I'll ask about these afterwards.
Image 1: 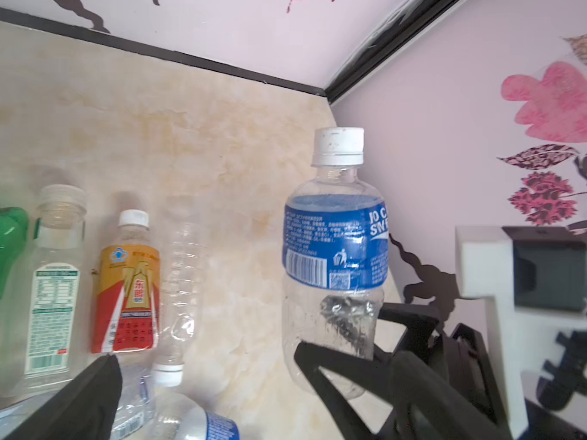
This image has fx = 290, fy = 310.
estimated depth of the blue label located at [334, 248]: 17.2 cm.
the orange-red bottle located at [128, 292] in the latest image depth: 25.0 cm.
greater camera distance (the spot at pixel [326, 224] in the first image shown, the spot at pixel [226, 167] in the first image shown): The spot at pixel [226, 167] in the first image shown.
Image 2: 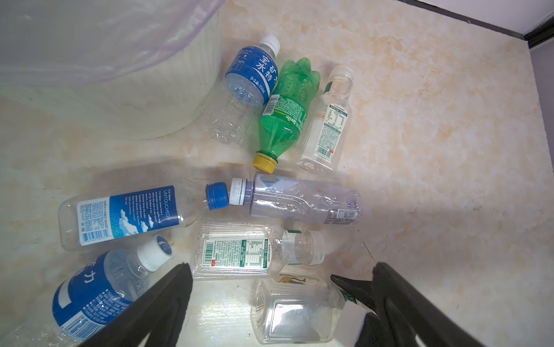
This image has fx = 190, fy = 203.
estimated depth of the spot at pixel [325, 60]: 35.1 cm.
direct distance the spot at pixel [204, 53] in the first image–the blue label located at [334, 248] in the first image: 49.1 cm.
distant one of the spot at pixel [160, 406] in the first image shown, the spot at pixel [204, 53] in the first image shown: The spot at pixel [204, 53] in the first image shown.
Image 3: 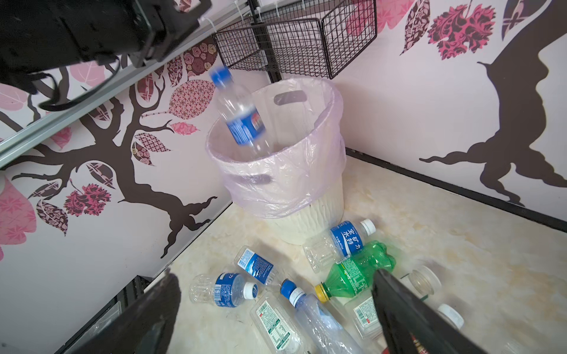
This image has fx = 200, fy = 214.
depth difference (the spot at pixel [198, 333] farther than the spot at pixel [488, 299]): 12.3 cm.
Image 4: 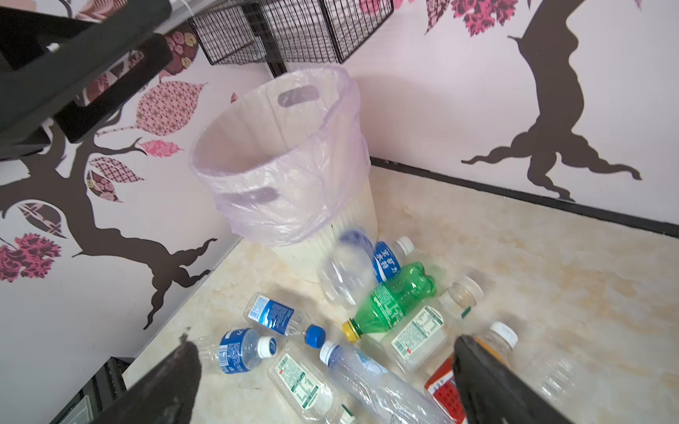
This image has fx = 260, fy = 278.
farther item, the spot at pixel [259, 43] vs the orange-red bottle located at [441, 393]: The spot at pixel [259, 43].
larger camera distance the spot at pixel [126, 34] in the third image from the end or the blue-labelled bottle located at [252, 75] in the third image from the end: The blue-labelled bottle located at [252, 75] in the third image from the end.
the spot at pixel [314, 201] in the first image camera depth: 18.0 cm.
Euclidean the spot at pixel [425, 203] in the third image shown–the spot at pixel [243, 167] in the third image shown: 44.0 cm.
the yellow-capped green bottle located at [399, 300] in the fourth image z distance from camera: 40.8 cm.
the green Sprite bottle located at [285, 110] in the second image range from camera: 25.2 cm.
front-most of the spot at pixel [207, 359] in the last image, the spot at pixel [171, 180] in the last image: The spot at pixel [207, 359] in the last image.
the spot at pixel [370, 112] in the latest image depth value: 63.5 cm.
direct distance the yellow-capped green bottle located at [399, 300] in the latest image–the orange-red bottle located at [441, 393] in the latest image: 11.7 cm.
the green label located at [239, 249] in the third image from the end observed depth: 21.4 cm.
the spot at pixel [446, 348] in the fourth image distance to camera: 40.0 cm.
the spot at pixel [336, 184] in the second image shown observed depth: 32.1 cm.
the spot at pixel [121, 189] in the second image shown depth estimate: 24.7 cm.
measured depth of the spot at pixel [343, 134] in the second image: 27.9 cm.
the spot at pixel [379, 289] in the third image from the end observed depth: 8.9 cm.
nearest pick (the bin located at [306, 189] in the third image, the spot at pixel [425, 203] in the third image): The bin located at [306, 189] in the third image.
